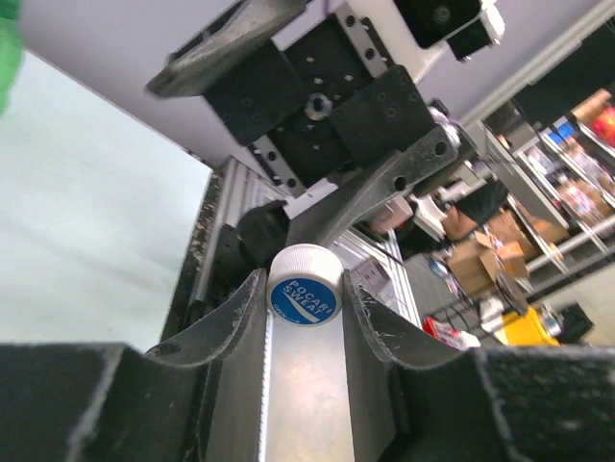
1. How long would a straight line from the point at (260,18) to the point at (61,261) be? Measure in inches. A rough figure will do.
The segment joining the point at (260,18) and the point at (61,261) has a length of 15 in.
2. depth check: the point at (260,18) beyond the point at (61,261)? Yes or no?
No.
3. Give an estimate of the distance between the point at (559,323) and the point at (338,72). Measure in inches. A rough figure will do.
As the crow flies, the point at (559,323) to the point at (338,72) is 147 in.
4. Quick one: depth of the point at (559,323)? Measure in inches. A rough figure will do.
The point at (559,323) has a depth from the camera of 125 in.
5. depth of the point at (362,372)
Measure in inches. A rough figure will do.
The range from the camera to the point at (362,372) is 4 in.
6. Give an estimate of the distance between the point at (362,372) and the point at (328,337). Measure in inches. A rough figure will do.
From the point at (362,372) to the point at (328,337) it is 23 in.
